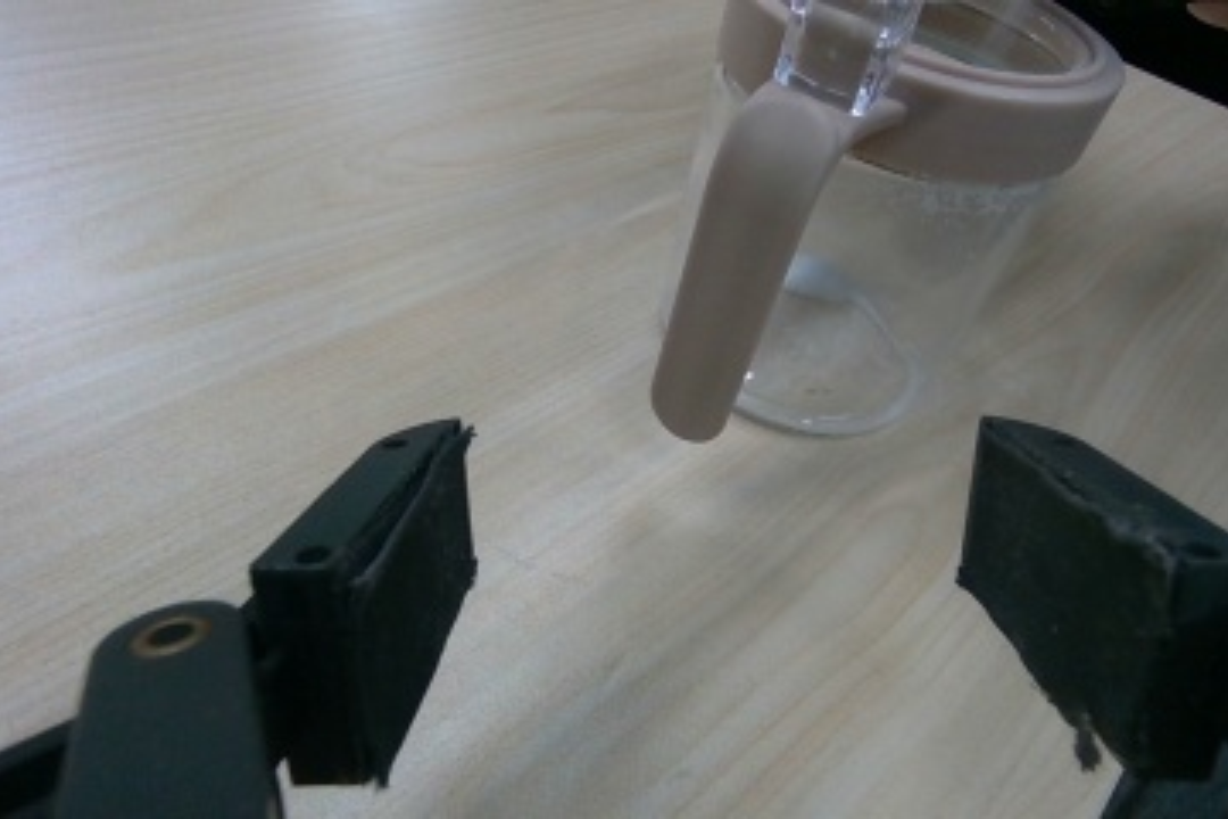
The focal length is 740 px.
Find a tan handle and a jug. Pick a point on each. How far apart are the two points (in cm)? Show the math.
Tan handle: at (789, 138), depth ≈ 11.3 cm
Jug: at (905, 110), depth ≈ 12.4 cm
Gap in the image plane ≈ 2.3 cm
Depth gap = 12.4 − 11.3 = 1.1 cm
Distance = √(gap in the image plane² + depth gap²) = √(2.3² + 1.1²) = 2.5 cm
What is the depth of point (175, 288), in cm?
18.7
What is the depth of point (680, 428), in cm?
15.1
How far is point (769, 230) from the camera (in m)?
0.118
